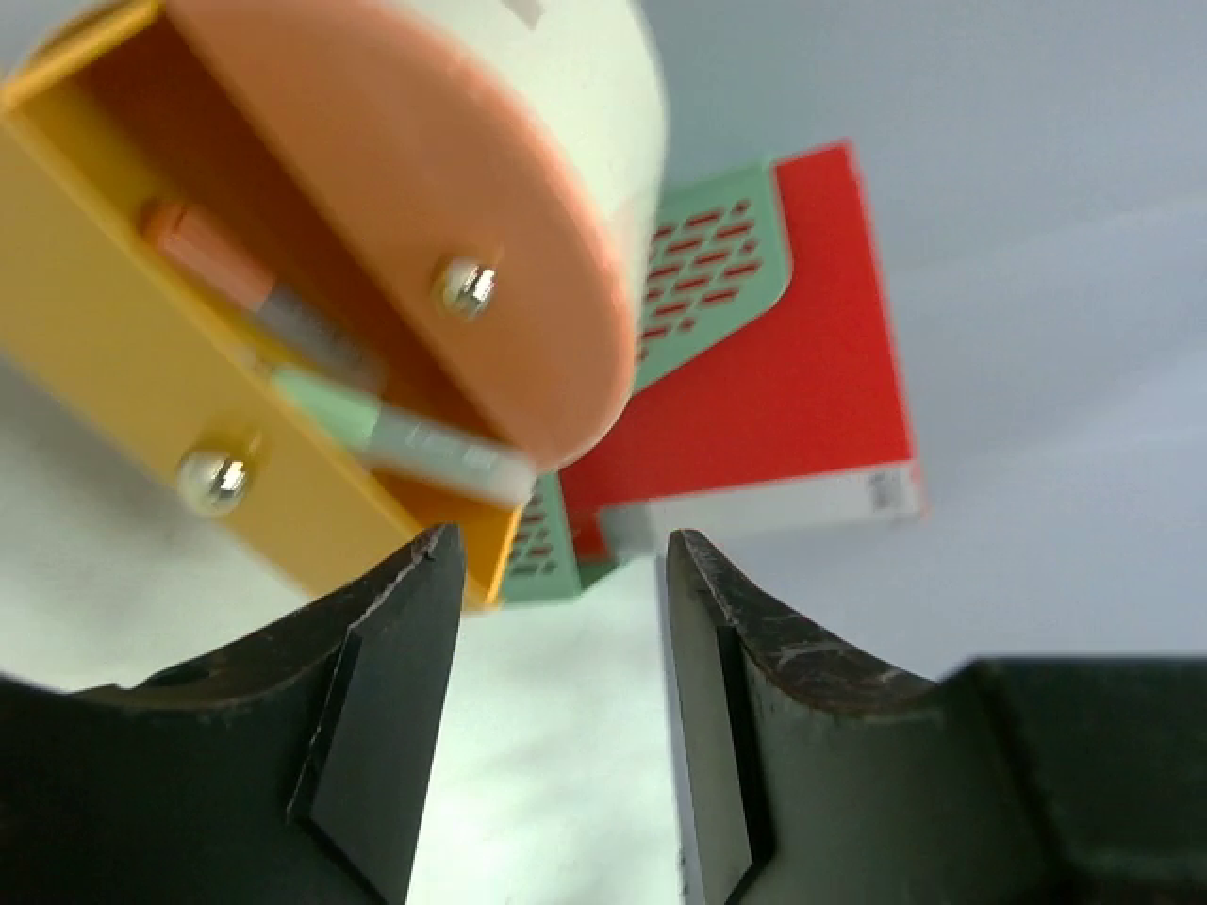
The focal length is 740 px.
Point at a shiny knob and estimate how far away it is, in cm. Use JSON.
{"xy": [212, 479], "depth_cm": 22.8}
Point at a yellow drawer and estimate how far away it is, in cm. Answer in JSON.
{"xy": [115, 123], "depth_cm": 25.6}
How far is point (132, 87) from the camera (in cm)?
25.4
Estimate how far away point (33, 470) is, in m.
0.310
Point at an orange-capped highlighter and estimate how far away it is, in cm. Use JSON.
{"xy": [178, 230], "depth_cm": 25.8}
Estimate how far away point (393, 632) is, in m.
0.100
